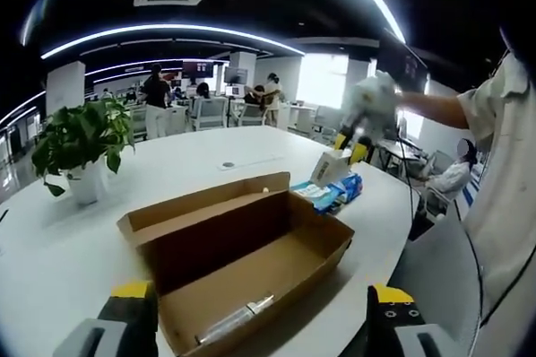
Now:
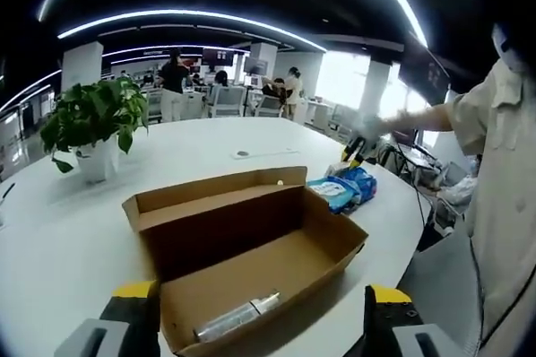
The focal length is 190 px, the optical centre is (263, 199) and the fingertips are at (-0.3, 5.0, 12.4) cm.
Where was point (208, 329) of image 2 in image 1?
[209, 335]
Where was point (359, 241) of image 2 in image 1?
[346, 238]
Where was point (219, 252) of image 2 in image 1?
[212, 261]
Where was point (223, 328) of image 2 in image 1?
[223, 331]
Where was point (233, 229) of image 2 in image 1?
[224, 237]
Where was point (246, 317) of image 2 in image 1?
[243, 320]
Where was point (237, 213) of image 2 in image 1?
[226, 222]
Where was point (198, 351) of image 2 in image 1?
[201, 355]
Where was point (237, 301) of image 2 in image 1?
[234, 306]
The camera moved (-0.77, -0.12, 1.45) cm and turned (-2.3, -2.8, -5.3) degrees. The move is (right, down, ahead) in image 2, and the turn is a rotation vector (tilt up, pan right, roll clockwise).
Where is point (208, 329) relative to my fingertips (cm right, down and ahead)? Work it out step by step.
Same point in image 1: (209, 335)
Lens distortion: too large to triangulate
Estimated depth ≈ 17.1 cm
Right of the camera ≈ -6.3 cm
Down from the camera ≈ 14.8 cm
Offset = (right, down, depth) − fingertips = (-6.3, 14.8, 17.1) − (-0.3, 5.0, 12.4) = (-6.0, 9.8, 4.7) cm
Would closing now pinch that exact spot? no
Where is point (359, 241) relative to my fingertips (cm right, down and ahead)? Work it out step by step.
Same point in image 1: (346, 238)
Lens distortion: too large to triangulate
Estimated depth ≈ 26.8 cm
Right of the camera ≈ 15.3 cm
Down from the camera ≈ 6.7 cm
Offset = (right, down, depth) − fingertips = (15.3, 6.7, 26.8) − (-0.3, 5.0, 12.4) = (15.6, 1.7, 14.4) cm
Would closing now pinch that exact spot? no
